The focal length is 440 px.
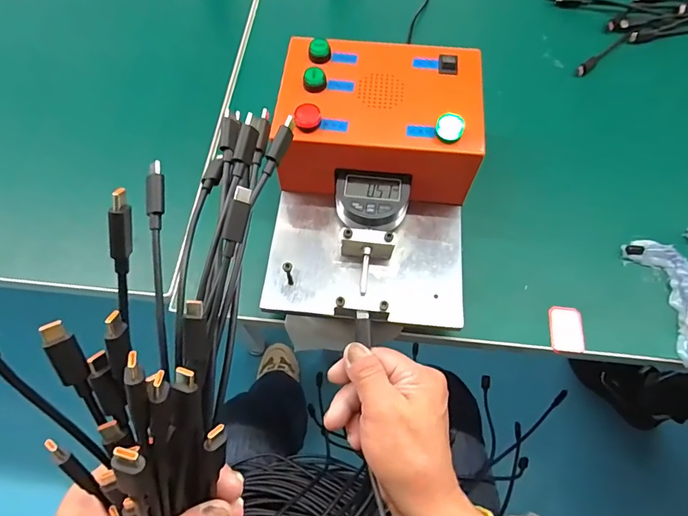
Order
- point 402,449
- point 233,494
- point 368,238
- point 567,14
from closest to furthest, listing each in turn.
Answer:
1. point 233,494
2. point 402,449
3. point 368,238
4. point 567,14

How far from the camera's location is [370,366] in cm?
27.9

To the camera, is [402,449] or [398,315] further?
[398,315]

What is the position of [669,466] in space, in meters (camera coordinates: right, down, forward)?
(0.719, 0.460, 0.973)

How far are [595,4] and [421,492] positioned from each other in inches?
21.90

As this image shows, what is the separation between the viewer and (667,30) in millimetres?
483

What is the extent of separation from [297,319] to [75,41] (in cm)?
128.9

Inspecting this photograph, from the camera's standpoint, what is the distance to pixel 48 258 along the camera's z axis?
5.085ft

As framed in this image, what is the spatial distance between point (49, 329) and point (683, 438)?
1217 mm

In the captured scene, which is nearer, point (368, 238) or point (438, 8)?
point (368, 238)

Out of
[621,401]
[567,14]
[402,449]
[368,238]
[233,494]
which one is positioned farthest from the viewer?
[621,401]

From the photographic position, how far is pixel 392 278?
1.098 ft

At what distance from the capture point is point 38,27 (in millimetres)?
1138

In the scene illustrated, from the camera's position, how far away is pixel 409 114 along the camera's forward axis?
1.048ft

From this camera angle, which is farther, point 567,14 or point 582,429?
point 582,429

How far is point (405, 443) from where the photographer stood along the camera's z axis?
0.824ft

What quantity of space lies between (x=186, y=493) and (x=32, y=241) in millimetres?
1620

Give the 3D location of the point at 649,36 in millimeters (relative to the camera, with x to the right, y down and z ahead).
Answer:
(333, -241, 478)

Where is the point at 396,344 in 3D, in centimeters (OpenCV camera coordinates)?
(6.7, 11.0, 55.5)

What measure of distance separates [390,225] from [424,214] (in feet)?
0.127

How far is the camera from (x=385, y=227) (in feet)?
1.117

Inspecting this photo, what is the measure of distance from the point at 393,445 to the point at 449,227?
17.7 centimetres

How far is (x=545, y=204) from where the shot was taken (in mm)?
405
